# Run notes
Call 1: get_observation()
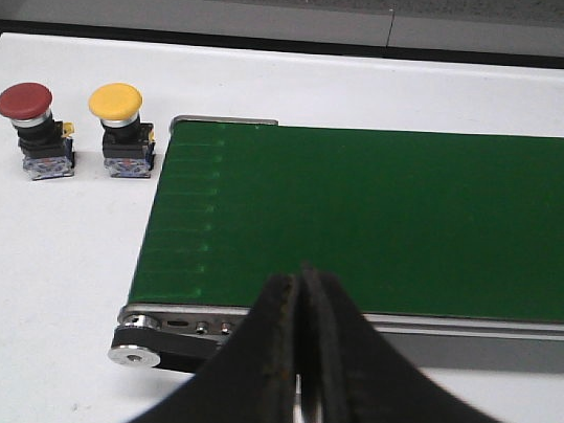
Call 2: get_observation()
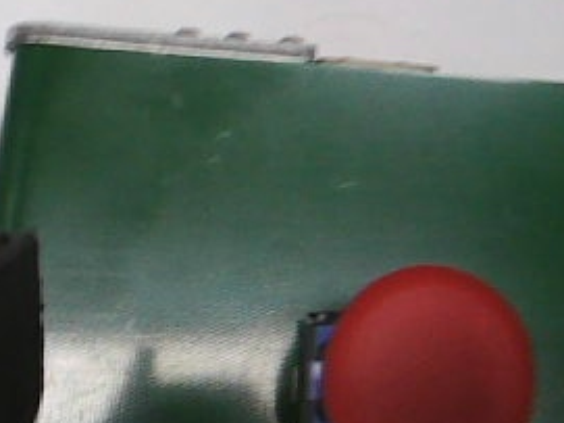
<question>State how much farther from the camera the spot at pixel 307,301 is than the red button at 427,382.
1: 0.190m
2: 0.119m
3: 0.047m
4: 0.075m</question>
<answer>4</answer>
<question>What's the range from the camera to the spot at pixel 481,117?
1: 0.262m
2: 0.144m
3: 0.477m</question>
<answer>1</answer>
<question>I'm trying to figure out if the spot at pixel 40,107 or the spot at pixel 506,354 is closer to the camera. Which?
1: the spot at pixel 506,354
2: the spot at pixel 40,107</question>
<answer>1</answer>
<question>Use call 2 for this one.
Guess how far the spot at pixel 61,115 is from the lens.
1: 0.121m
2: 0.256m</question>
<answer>2</answer>
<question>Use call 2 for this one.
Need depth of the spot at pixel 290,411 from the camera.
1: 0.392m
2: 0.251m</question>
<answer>2</answer>
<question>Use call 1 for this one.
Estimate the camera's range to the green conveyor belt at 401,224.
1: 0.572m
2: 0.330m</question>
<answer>2</answer>
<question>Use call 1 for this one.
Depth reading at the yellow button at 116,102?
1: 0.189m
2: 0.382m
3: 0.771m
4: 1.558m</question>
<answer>2</answer>
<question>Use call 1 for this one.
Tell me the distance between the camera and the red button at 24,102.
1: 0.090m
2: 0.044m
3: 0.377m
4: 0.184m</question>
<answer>3</answer>
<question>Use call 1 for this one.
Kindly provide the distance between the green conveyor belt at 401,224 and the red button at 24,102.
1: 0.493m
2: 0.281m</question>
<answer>2</answer>
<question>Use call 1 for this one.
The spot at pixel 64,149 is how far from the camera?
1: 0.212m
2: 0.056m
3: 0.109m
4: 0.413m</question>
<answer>4</answer>
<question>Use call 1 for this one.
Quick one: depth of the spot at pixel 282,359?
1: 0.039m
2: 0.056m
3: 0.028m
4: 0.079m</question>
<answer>4</answer>
